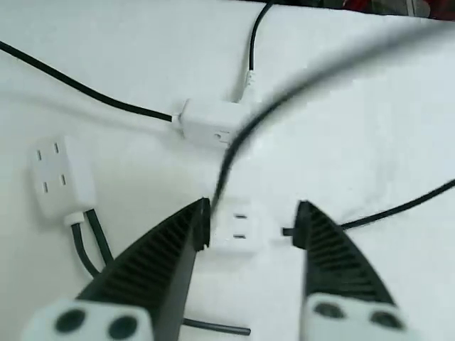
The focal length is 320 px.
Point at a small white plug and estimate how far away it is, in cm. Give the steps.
Location: (64, 184)
Edge pixels: (51, 138), (74, 223)
Span in the image = √((74 - 51)² + (223 - 138)²) = 88 px
True span ≈ 5.5 cm
Depth = focal length · true span / span in the image = 320 · 5.5 / 88 = 20.0 cm
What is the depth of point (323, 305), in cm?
7.8
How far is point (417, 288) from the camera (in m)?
0.196
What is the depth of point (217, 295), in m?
0.191
